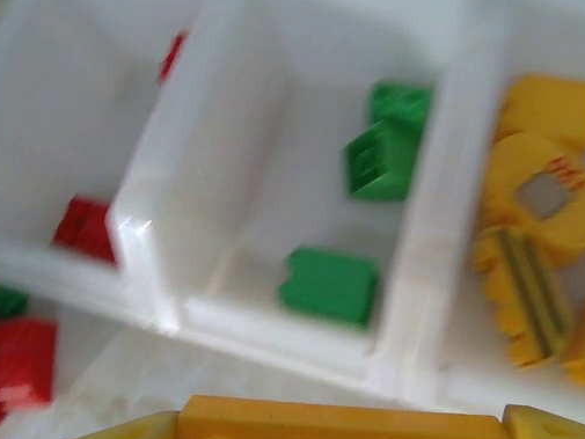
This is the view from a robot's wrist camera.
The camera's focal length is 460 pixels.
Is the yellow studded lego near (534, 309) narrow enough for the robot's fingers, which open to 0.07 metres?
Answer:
yes
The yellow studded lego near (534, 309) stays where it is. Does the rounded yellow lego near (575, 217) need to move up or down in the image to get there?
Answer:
down
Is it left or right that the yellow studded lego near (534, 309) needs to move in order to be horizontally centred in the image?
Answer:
left
